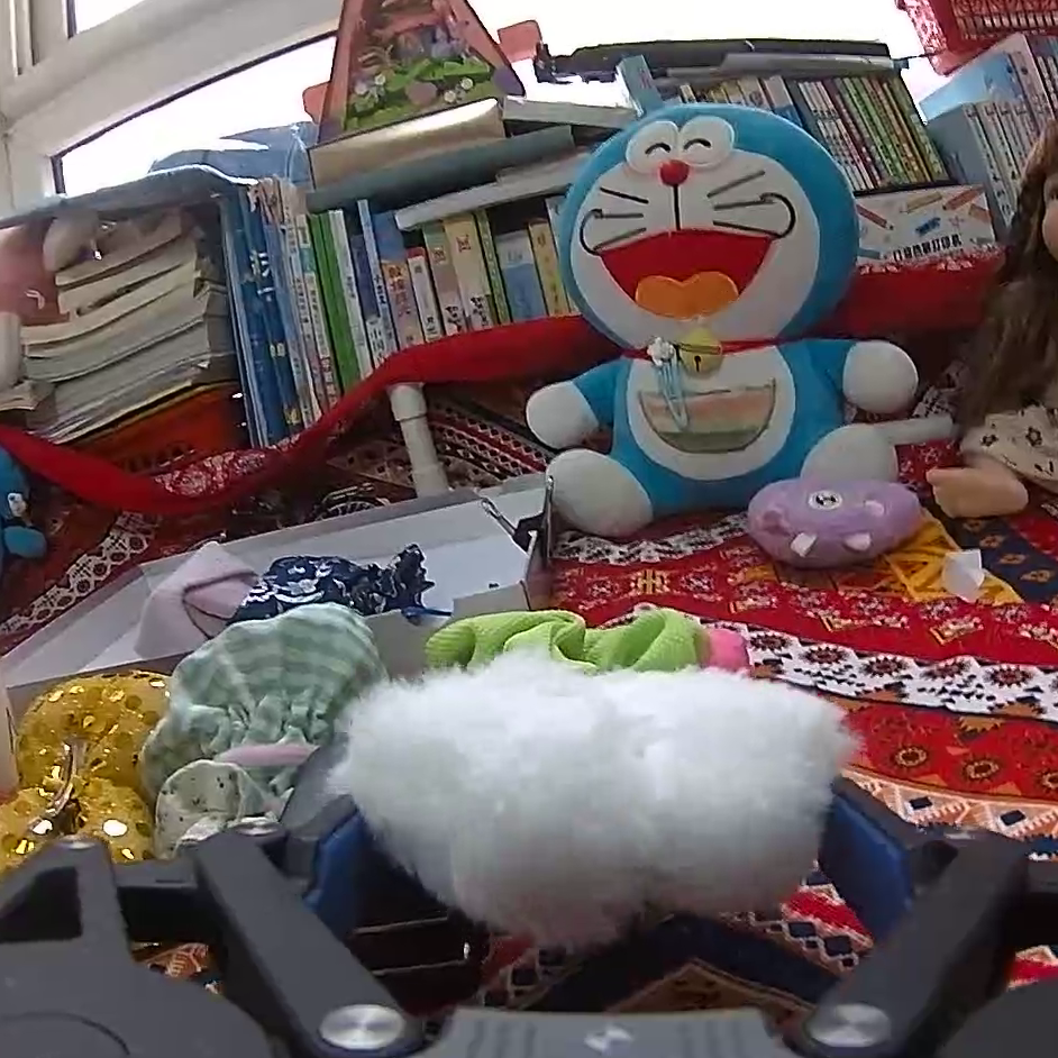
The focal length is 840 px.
Input: Horizontal centring check: should the Doraemon plush located at (711, 320) move left or right, with the camera held still?
Output: left
Input: In screen terms, is the white fluffy scrunchie up or down from the Doraemon plush located at (711, 320)?
Output: down
Input: Is the purple plush located at (835, 522) positioned on the right or on the left of the white fluffy scrunchie, as seen in the image?
Output: right
Input: Answer right or left: where is the purple plush located at (835, 522) relative to the white open box located at (464, 556) in the photo?
Output: right
Input: Relative to the white fluffy scrunchie, is the purple plush located at (835, 522) closer to or farther from the camera?
Output: farther
Input: Is the white fluffy scrunchie down or up from the purple plush located at (835, 522) as it appears in the image?
Output: down
Input: From what you can see on screen, is the white open box located at (464, 556) up or down from the white fluffy scrunchie?
Output: up
Input: Is the white fluffy scrunchie narrow enough to fit between gripper fingers opened all the way to 2cm? Write 1 for yes and 0 for no.
Output: 0
